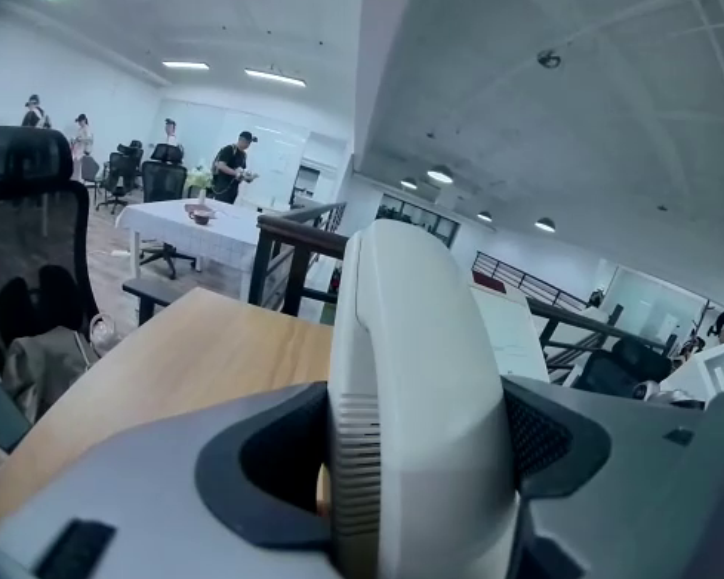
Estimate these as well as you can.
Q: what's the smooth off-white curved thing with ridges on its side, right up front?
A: Looks like a telephone handset
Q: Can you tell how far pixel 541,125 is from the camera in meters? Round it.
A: Approximately 2.1 m.
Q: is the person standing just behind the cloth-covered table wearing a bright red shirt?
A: No, that person's shirt is dark, close to black.
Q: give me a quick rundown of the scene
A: A wide-angle, tilted view of an office-like room with pale walls, ceiling lights, desks and dark railings. An off-white object with a ridged side is up close at the gripper, next to a wooden desktop. Mesh office chairs, a cloth-covered table and several people are in the background on the left.
